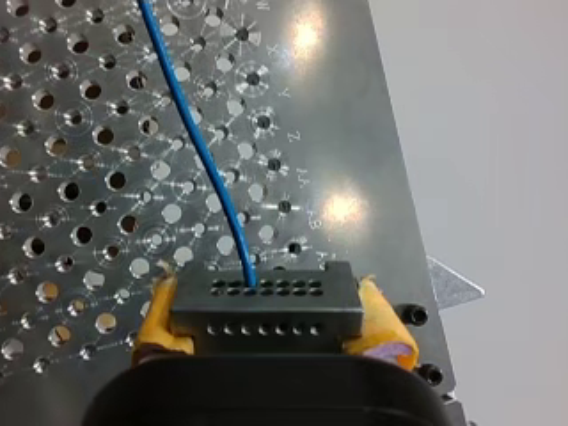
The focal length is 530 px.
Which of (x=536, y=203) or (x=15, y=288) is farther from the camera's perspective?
(x=536, y=203)

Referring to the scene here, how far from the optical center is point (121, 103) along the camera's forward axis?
0.763 ft

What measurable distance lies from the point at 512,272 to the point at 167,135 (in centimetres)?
19.1

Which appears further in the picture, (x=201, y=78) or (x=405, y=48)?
(x=405, y=48)

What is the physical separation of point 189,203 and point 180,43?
70 mm

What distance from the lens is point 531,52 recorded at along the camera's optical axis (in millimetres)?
287

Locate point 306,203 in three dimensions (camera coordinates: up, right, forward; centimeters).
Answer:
(0.5, 1.0, 24.8)

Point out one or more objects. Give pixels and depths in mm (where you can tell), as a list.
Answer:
- table (389, 203): 256 mm
- black connector (267, 307)

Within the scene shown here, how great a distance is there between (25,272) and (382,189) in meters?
0.164

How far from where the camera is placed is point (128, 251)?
0.762 ft

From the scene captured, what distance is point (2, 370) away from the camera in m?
0.222

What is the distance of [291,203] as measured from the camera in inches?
9.72

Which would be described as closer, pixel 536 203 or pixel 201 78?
pixel 201 78

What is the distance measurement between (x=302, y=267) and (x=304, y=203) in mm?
30

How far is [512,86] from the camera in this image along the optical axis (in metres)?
0.285

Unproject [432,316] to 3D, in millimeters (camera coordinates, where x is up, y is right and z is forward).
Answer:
(-50, 71, 260)

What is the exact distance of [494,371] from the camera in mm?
288

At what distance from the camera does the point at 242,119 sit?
24.2 centimetres
